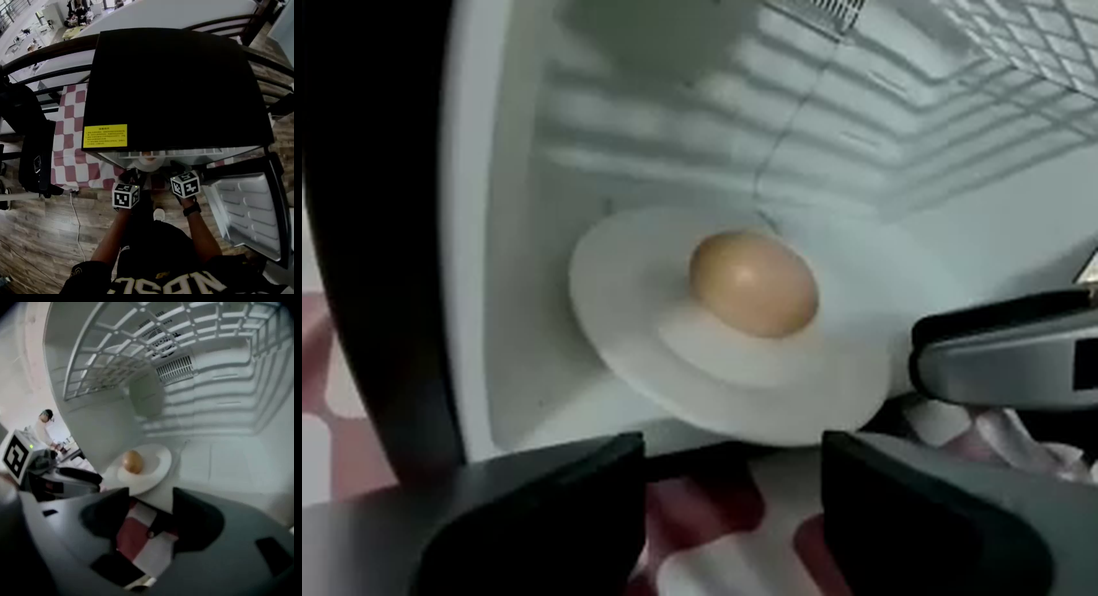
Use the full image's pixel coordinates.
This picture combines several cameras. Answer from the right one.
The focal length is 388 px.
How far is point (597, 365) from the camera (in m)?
0.122
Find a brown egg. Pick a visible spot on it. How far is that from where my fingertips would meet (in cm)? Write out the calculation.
Where the fingertips would meet: at (765, 431), depth ≈ 11.0 cm
Brown egg: at (756, 285), depth ≈ 15.0 cm
Ahead = object depth - fingertip depth = 15.0 - 11.0 = 4.0 cm
Right of the fingertips ≈ -0.2 cm
Down from the fingertips ≈ -4.0 cm
Distance = √(ahead² + right² + down²) = √(4.0² + (-0.2)² + (-4.0)²) = 5.7 cm
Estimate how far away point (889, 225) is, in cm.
39.3
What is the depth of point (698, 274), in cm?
15.6
